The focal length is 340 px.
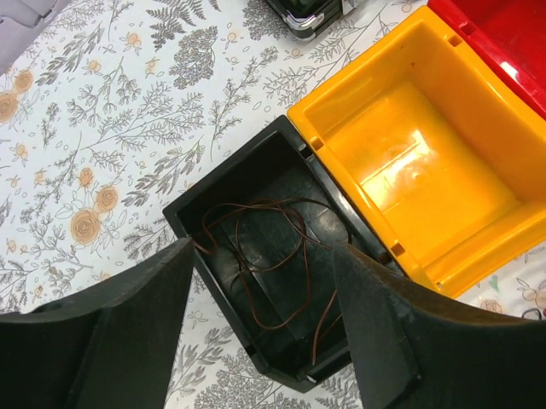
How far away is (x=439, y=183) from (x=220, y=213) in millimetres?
192

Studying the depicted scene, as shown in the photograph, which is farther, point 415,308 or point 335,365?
point 335,365

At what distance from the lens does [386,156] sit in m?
0.29

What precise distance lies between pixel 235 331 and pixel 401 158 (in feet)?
0.65

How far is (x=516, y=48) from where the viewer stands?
0.28m

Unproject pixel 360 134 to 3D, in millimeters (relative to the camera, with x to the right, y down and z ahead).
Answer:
(85, -66, 300)

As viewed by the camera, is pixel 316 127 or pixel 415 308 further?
pixel 316 127

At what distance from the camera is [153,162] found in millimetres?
356

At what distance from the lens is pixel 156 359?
10.1 cm

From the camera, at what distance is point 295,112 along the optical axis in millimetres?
239

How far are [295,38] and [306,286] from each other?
240mm

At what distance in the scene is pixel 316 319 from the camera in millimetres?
296

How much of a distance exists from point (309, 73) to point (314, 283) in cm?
19.8

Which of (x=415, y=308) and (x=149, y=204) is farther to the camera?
(x=149, y=204)

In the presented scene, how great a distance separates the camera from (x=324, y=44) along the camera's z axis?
0.32 m

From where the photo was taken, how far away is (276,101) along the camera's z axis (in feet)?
1.07

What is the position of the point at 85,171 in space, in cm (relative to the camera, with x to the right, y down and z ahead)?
(-20.5, -4.1, 37.8)
